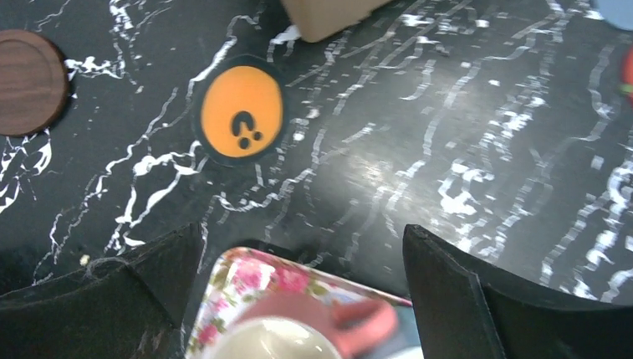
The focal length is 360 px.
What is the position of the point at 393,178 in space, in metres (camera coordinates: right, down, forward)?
(0.062, -0.001, 0.291)

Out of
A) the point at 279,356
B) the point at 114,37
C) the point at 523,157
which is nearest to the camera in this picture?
the point at 279,356

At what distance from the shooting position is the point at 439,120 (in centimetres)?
29.1

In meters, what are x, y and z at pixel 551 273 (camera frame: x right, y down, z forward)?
(0.186, 0.074, 0.282)

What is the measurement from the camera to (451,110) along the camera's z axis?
291 mm

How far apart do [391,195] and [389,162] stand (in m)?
0.026

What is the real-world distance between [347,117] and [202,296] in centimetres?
18.9

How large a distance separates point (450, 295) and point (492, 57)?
25.6 cm

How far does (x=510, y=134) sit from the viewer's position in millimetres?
288

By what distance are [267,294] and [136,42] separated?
23.6cm

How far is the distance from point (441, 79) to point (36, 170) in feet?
1.138

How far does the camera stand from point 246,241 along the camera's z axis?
0.296 m

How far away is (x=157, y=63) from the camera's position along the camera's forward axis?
0.305 m

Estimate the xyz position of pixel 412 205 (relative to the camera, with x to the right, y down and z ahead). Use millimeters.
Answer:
(77, 21, 290)

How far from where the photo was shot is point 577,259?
0.281 m

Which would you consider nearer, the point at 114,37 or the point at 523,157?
the point at 523,157

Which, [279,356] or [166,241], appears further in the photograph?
[279,356]

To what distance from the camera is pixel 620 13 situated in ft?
0.938

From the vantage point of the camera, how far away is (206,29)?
0.996 ft

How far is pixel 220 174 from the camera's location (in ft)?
0.980

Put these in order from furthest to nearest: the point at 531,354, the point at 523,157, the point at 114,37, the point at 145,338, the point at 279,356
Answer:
1. the point at 114,37
2. the point at 523,157
3. the point at 279,356
4. the point at 145,338
5. the point at 531,354

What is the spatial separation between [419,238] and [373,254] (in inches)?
6.60

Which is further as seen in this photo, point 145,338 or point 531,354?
point 145,338
